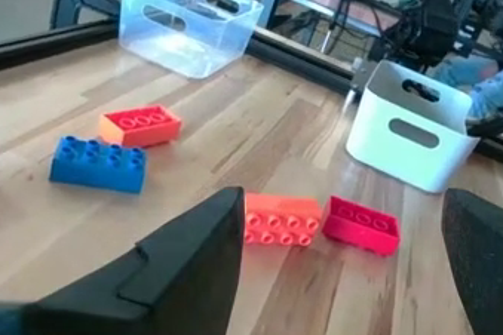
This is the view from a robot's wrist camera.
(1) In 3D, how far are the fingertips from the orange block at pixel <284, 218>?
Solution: About 25.9 centimeters.
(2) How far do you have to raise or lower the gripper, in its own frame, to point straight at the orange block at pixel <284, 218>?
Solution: 13.2 centimeters down.
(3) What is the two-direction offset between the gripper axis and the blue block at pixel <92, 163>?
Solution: 16.7 centimeters left, 8.6 centimeters down.
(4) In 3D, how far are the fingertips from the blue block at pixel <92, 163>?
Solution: About 29.0 centimeters.
